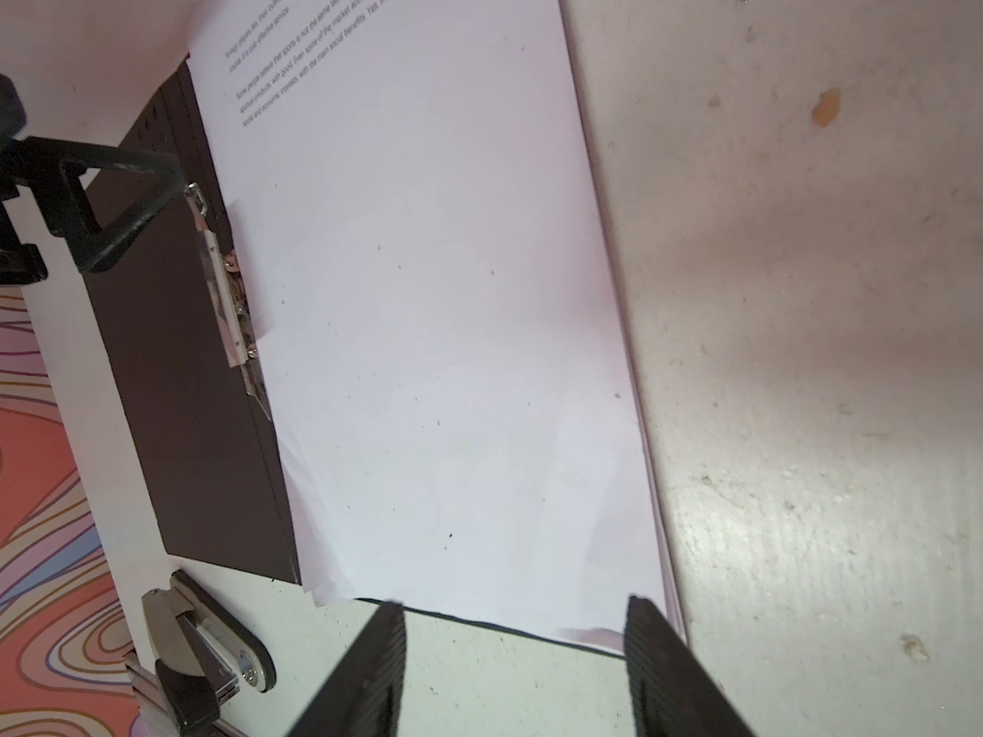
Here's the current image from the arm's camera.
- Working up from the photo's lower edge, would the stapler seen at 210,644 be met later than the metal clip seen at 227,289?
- No
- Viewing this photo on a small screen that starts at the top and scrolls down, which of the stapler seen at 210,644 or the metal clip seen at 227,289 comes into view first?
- The metal clip
